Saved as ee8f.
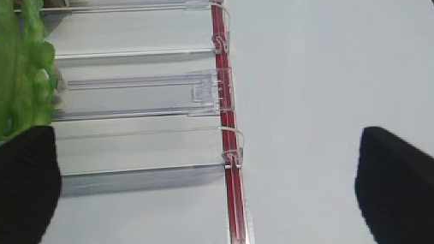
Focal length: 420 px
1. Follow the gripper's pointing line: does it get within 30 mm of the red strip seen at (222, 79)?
No.
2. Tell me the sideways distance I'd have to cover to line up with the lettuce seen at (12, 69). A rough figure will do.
Estimate: 118 mm to the left.
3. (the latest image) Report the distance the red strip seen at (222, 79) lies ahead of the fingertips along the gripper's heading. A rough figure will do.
208 mm from the fingertips.
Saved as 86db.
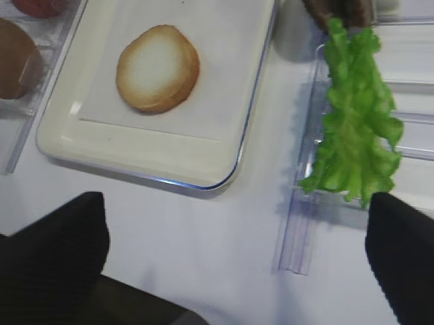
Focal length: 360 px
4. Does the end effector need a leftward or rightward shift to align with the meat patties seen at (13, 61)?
Should be left.
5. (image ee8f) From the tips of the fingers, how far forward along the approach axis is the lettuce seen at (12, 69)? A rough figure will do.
128 mm.
